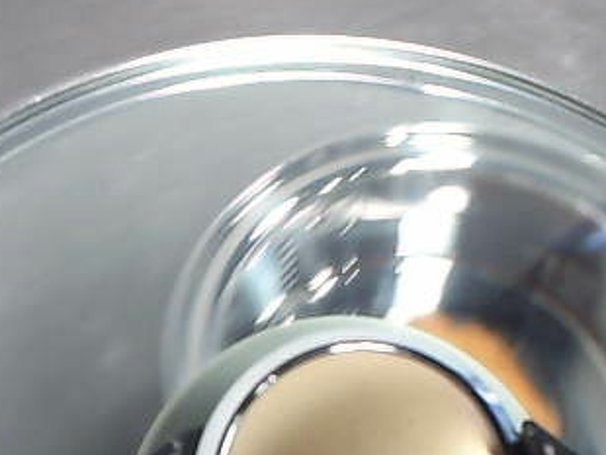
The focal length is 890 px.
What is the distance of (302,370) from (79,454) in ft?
1.316

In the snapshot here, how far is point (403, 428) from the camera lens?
11.1cm

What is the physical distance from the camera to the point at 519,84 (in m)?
0.233

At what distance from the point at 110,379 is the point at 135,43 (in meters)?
0.293

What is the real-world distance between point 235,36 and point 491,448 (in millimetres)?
583

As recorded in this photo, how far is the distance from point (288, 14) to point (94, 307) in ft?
1.065

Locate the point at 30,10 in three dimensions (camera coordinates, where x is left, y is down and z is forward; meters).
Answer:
(0.206, -0.164, 0.701)

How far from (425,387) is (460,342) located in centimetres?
22.8

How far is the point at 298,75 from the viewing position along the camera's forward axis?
0.240 meters

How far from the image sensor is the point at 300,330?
122mm

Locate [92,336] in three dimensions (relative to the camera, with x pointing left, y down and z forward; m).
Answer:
(0.106, 0.056, 0.455)

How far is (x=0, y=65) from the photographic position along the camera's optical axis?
0.666 m

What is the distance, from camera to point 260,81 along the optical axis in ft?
0.787

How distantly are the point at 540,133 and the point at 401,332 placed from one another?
134mm

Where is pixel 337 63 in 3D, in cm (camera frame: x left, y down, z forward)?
(-0.9, -4.4, 23.8)

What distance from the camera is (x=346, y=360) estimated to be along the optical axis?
11.6 cm

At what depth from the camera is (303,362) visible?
0.117 m

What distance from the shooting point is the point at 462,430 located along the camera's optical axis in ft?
0.364
